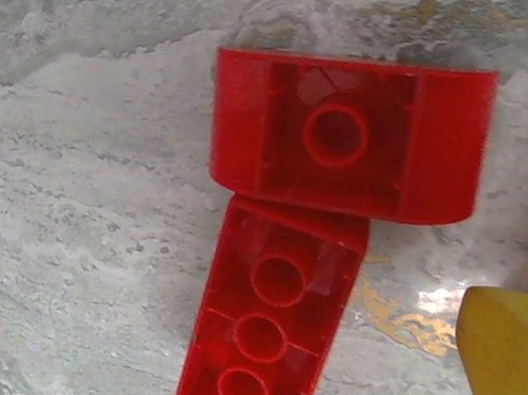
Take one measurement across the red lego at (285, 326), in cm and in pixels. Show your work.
True span ≈ 3.1 cm
Edge pixels: (202, 303), (332, 340)
Span in the image = √((332 − 202)² + (340 − 303)²) = 135 px
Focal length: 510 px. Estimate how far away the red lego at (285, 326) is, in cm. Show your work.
Distance from the camera = focal length × true span / span in the image = 510 × 3.1 / 135 = 11.7 cm
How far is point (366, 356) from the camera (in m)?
0.14
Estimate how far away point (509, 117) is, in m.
0.12
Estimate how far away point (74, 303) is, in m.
0.17
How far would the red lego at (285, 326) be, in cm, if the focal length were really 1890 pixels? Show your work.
Distance from the camera = focal length × true span / span in the image = 1890 × 3.1 / 135 = 43.4 cm
